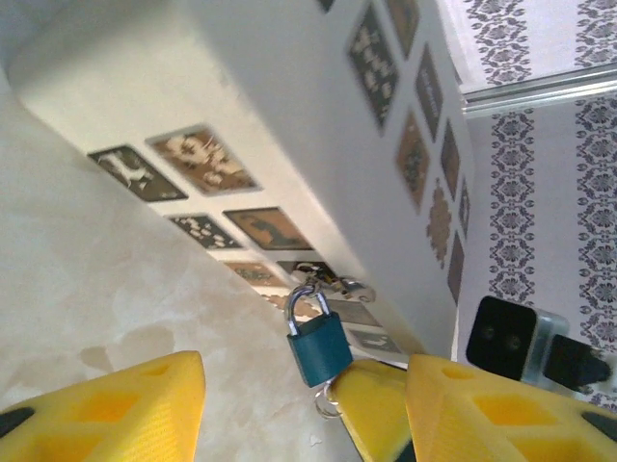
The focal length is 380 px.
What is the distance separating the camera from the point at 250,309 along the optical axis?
20.8 centimetres

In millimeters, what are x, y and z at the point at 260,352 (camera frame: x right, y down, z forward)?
(-23, 67, 214)

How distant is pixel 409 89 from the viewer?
170 millimetres

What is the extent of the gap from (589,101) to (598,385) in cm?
65.8

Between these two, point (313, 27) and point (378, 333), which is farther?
point (378, 333)

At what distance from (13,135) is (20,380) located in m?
0.08

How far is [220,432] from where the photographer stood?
0.19m

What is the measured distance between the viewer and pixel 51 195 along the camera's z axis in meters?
0.13

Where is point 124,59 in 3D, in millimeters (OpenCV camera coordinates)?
(-40, -40, 85)

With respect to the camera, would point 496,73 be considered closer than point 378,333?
No

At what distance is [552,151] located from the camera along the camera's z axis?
2.179 ft

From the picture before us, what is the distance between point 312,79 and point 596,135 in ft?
2.40

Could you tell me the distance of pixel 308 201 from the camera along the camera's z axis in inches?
4.28

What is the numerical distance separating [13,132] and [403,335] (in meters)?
0.17

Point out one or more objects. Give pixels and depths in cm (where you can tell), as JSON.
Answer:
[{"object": "small metal fitting", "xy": [333, 284], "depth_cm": 15.6}, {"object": "padlock", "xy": [318, 345], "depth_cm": 16.0}, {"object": "tiles", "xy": [198, 159], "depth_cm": 11.1}, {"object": "small ring", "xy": [328, 404]}]

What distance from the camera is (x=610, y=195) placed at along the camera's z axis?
60.6cm

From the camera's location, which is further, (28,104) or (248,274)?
(248,274)

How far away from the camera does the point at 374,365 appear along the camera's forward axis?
0.19 m
